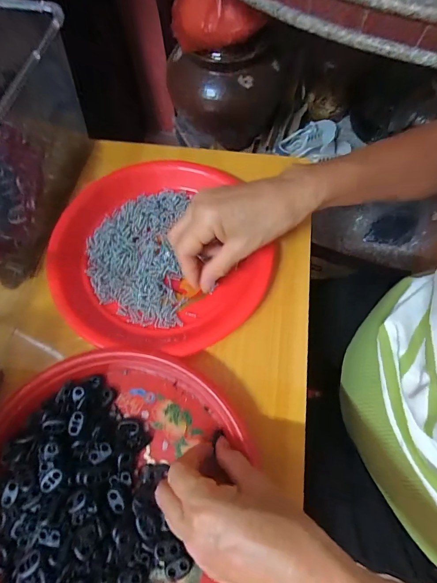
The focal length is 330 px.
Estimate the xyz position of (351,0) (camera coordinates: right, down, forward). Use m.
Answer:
(0.168, -0.370, 0.415)

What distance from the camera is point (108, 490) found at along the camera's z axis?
264mm

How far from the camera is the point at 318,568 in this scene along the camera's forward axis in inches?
7.35

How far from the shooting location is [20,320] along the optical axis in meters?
0.355

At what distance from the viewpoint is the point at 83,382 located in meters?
0.303

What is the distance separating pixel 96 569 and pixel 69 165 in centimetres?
40.5

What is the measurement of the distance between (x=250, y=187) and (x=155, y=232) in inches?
5.58

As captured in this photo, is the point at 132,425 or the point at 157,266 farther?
the point at 157,266

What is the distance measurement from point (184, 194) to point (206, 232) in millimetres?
139

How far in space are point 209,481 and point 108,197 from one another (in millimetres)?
315

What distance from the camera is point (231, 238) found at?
11.01 inches

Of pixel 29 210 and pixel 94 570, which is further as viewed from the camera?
pixel 29 210

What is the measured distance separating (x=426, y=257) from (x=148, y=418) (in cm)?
83.9

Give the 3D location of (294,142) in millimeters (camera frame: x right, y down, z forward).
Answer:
(215, -419, 923)

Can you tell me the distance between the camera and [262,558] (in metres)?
0.192

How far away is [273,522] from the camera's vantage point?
0.199 meters

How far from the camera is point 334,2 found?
16.74 inches

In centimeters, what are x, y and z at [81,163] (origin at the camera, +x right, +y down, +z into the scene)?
(-17.4, -16.3, 41.5)

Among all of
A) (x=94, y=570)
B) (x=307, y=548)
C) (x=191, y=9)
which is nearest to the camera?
(x=307, y=548)

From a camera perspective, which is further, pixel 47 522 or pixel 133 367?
pixel 133 367

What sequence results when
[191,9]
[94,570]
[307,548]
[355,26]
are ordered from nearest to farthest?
[307,548] < [94,570] < [355,26] < [191,9]

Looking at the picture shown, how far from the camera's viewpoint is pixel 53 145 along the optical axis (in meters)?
0.391

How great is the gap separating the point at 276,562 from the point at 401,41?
0.579 meters
